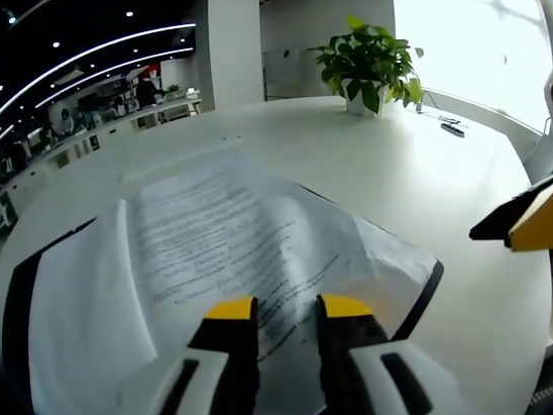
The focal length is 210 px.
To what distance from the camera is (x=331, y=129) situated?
0.469 m

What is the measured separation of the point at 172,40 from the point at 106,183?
22.478ft

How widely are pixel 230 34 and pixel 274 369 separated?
3025 mm

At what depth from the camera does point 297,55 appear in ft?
8.147

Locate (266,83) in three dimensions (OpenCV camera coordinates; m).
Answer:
(-0.185, -2.121, 3.202)

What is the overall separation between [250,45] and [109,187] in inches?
113.04

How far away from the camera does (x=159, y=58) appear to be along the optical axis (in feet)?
14.558

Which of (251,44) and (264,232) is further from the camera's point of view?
(251,44)

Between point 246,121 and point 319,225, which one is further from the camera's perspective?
point 246,121

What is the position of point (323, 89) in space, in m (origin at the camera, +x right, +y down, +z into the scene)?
(0.620, -1.590, 2.501)

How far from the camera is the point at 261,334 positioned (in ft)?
0.336

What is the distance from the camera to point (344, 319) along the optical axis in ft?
0.265

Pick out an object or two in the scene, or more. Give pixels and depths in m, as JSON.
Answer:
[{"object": "potted plant", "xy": [369, 60], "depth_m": 0.473}]

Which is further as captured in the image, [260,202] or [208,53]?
[208,53]

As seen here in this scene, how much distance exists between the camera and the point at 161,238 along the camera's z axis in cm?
17.1

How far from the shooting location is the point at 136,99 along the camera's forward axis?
329.3 cm

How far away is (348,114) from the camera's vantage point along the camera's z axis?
0.638 m

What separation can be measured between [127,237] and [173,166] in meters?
0.207
